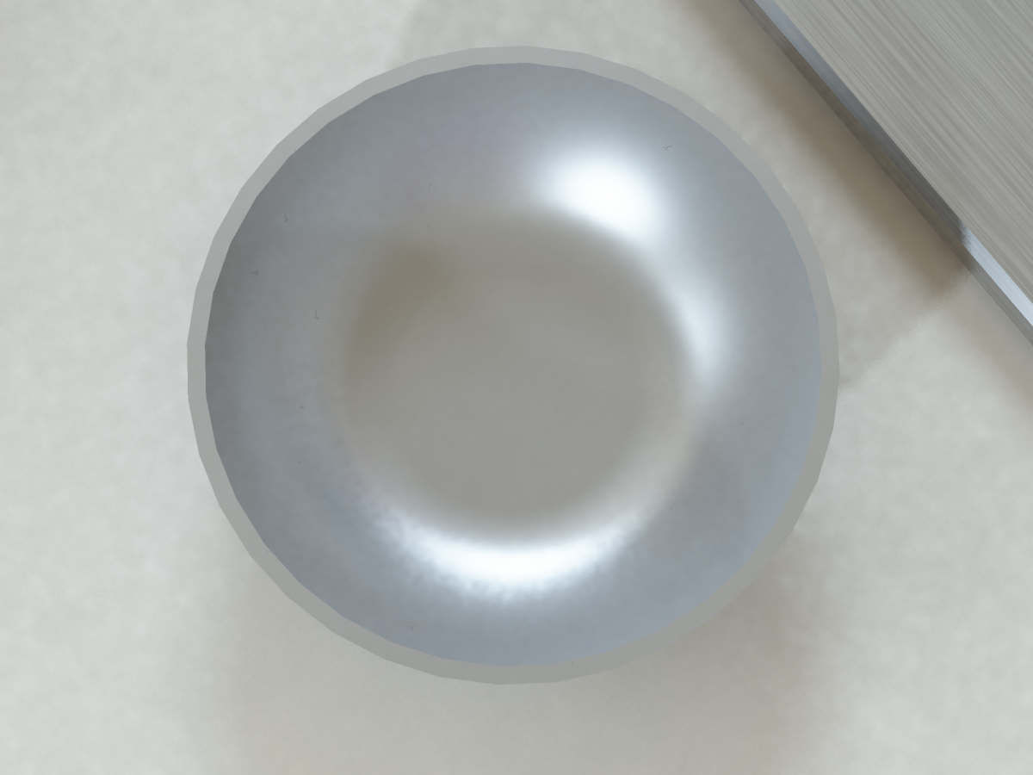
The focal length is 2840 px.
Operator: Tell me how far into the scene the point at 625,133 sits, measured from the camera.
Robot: about 48.8 cm
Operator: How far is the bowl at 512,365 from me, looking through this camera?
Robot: about 49.7 cm
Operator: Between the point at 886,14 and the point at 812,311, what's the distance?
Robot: about 6.3 cm
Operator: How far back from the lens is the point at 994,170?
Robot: about 49.5 cm
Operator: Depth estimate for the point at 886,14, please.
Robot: about 50.1 cm
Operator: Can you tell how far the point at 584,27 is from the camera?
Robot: about 51.4 cm
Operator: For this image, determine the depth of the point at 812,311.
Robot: about 47.2 cm
